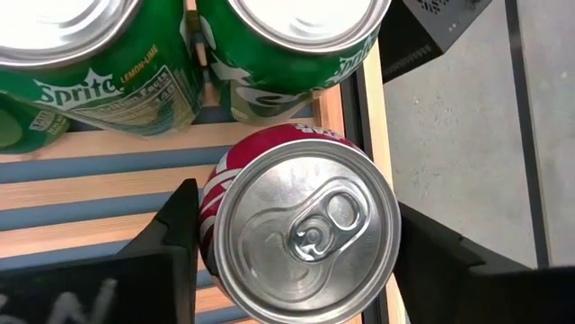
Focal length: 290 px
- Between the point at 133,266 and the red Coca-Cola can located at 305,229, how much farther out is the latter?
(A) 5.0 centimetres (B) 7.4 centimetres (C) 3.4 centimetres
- C
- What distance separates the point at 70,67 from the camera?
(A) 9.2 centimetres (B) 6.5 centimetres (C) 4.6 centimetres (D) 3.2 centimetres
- B
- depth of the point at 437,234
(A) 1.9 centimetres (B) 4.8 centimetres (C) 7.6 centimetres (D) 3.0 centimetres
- C
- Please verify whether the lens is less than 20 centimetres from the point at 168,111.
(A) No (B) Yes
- B
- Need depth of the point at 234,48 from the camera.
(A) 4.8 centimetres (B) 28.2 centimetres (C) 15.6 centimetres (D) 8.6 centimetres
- D
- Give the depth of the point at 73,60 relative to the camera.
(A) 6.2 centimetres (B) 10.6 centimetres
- A
